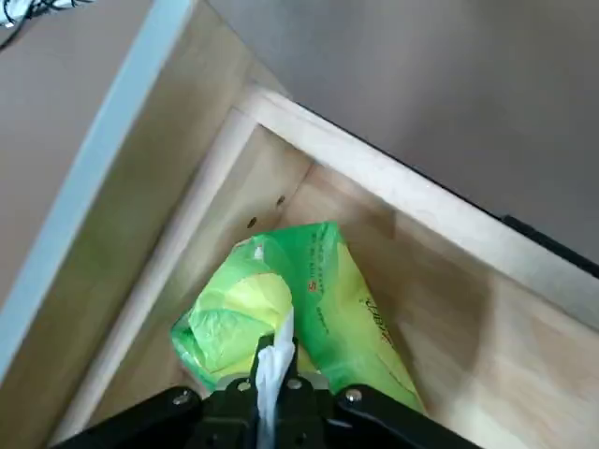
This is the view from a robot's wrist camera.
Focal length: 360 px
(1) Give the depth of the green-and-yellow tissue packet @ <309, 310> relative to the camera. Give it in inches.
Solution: 6.1 in
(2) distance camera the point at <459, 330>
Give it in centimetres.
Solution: 21.3 cm
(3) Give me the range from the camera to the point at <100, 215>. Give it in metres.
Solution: 0.146 m
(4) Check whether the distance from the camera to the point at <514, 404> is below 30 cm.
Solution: yes
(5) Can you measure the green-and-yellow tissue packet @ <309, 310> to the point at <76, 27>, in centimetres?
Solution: 60.5 cm
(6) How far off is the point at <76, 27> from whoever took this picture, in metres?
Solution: 0.533 m
